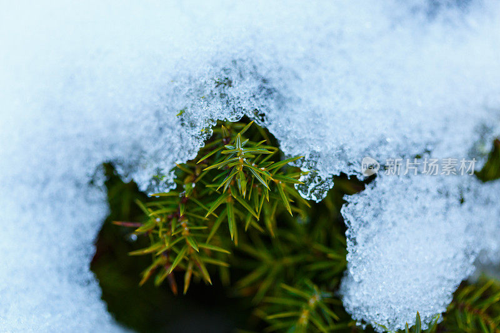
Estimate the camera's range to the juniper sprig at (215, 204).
11.6 centimetres

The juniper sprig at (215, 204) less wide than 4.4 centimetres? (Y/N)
Y

